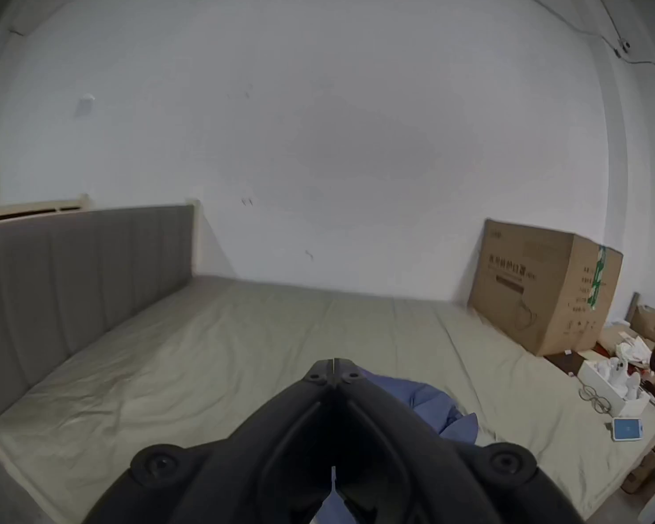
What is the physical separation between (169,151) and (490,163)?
1.74 metres

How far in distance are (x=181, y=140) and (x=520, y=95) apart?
6.563 feet

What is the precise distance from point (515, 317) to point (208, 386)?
3.840 ft

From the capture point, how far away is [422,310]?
1.12 meters

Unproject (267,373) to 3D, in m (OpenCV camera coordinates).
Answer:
(-0.146, 0.271, 0.561)

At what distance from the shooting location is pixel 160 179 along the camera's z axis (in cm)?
111.2

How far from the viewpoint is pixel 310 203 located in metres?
1.17

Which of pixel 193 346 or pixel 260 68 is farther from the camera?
pixel 260 68

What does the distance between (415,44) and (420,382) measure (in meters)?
1.58

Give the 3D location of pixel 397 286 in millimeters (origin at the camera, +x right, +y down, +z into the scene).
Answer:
(364, 129, 1267)

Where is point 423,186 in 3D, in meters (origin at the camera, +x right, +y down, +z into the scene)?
(0.477, -0.374, 1.157)

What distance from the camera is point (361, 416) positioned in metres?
0.07

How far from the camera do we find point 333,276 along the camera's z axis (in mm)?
1245

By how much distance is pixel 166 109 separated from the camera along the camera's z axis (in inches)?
40.61

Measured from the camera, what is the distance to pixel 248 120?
107.1 cm

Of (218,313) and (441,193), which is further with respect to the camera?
(441,193)

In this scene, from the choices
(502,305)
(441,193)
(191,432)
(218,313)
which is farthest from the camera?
(441,193)

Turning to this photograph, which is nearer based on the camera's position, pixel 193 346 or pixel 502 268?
pixel 193 346

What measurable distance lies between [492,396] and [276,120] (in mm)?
1369

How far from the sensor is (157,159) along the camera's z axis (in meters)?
1.09

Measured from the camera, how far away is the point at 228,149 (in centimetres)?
109.9

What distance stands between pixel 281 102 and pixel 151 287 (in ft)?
3.30

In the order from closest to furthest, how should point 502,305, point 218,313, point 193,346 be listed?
1. point 193,346
2. point 218,313
3. point 502,305
